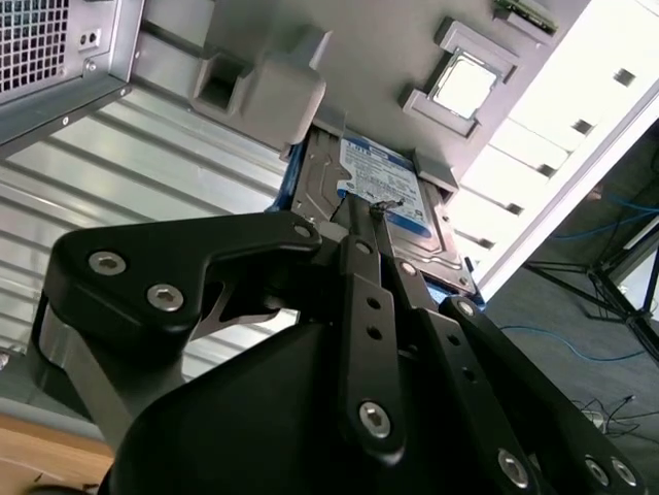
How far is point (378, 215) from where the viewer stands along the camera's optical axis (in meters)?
0.152

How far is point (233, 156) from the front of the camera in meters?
0.332

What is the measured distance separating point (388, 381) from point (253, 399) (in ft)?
0.078

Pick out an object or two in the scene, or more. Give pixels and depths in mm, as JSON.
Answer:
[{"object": "disk", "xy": [385, 186], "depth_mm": 250}]

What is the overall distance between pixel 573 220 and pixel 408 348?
1.356 m

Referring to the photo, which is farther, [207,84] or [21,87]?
[207,84]

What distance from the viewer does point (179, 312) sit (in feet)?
0.234

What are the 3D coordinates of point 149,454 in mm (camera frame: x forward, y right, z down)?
(52, -23, 27)

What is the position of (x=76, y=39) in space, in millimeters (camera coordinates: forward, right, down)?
(237, -148, -121)

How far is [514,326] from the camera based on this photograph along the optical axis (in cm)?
148.7

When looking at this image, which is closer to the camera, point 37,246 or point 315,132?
point 315,132

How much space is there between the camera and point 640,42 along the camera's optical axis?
0.893 feet

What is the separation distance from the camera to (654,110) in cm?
29.5

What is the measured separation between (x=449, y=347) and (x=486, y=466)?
0.097 feet

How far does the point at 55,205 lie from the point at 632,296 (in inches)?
57.15

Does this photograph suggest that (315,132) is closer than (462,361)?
No

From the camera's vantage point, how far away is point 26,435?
0.786 metres

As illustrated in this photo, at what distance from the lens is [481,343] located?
0.348 feet
